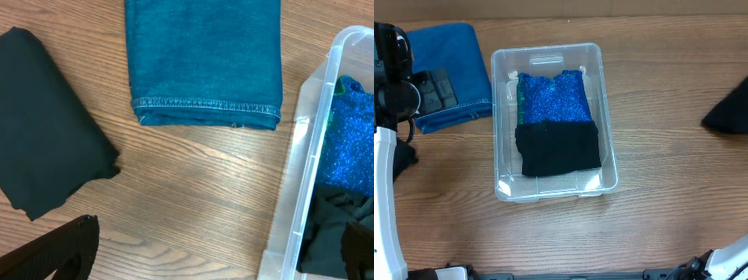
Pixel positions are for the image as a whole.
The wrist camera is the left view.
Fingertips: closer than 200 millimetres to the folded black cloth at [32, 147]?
nope
